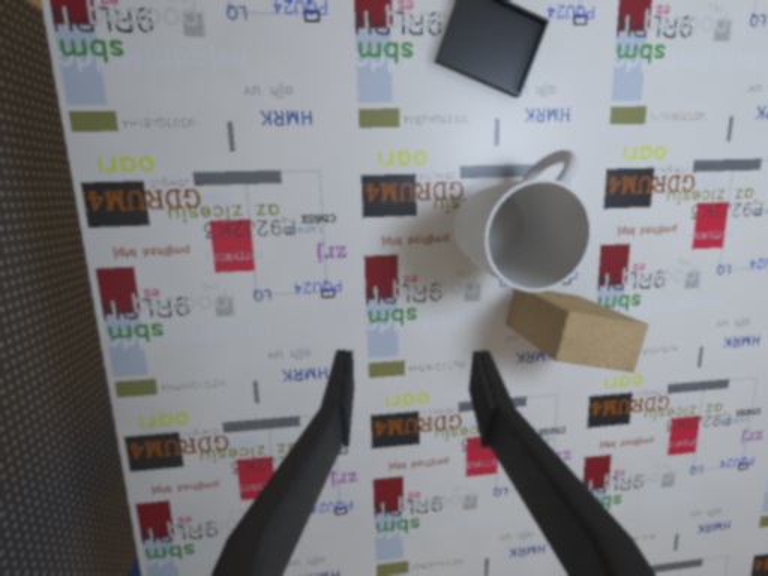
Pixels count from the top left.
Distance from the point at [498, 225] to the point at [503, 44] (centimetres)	15.9
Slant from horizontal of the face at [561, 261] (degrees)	89
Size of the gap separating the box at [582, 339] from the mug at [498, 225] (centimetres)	2.5
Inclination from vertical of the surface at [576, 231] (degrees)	1
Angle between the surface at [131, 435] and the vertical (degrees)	90
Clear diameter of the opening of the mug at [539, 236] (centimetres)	7.8
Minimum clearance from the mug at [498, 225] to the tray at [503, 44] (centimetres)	6.2
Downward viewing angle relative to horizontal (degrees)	76
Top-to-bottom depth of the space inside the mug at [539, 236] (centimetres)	10.2
